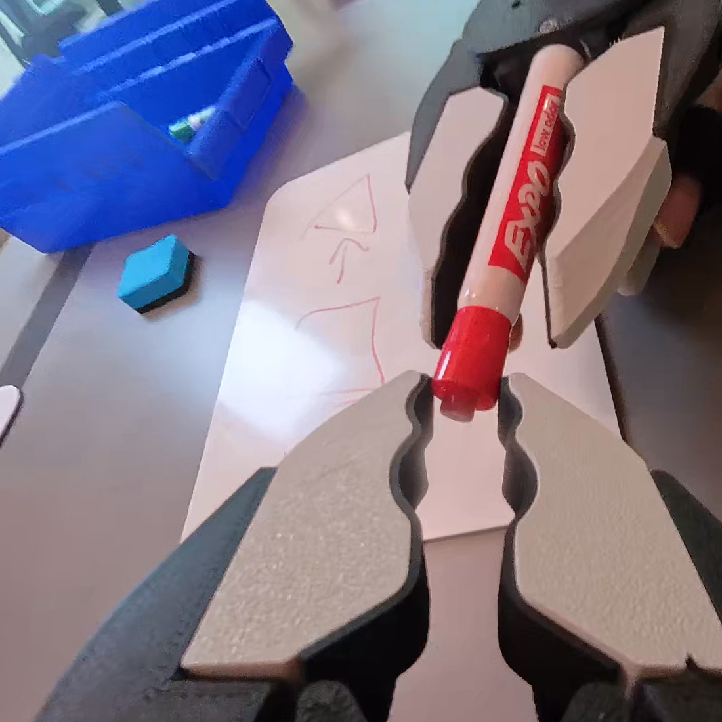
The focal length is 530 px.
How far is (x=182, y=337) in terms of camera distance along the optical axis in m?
0.418

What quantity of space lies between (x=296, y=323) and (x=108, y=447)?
15.1cm

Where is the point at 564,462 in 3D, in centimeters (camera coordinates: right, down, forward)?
(3.7, 1.9, 9.0)

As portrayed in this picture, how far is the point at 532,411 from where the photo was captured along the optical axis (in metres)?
0.105

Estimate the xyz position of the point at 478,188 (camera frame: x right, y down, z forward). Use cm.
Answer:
(3.8, -5.3, 16.7)

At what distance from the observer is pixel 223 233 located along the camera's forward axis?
0.480 meters

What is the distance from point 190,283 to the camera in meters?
0.459

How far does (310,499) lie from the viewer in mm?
89

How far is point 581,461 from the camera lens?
89 millimetres

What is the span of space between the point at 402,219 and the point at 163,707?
33.4 centimetres

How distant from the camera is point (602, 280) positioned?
123 millimetres

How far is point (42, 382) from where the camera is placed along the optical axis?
48.6 cm

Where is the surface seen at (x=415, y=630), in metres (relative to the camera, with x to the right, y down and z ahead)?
(0.008, 0.039, 0.073)

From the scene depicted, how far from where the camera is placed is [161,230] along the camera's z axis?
1.797 feet
